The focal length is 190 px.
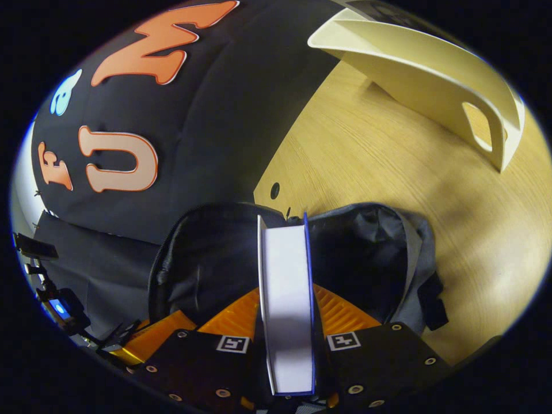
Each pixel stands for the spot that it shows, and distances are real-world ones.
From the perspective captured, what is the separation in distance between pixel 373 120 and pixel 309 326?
1.160ft

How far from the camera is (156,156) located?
481mm

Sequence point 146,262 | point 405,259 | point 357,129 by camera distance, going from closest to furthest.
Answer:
point 405,259 → point 357,129 → point 146,262

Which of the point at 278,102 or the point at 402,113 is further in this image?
the point at 278,102

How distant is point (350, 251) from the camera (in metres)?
0.245

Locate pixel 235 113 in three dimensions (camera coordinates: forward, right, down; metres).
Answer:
(0.460, -0.119, -0.307)

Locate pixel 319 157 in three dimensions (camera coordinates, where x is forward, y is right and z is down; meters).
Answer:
(0.406, 0.100, -0.131)

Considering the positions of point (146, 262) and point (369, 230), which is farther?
point (146, 262)

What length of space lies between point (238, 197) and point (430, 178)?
0.718m

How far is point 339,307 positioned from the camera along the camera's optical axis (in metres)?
0.096

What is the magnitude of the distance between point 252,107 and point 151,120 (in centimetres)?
29.9

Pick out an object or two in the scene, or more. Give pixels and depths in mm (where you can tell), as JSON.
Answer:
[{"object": "schoolbag", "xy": [210, 258]}, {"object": "table", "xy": [401, 189], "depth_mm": 214}, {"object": "bookshelf", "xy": [429, 74]}]

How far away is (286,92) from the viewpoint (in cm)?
44.1

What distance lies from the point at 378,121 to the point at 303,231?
28.0cm

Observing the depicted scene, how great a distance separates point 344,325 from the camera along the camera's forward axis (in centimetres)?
7.6

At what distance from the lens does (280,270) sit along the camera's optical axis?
0.387 feet

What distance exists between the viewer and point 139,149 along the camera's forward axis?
430mm

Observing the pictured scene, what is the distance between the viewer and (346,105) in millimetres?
332
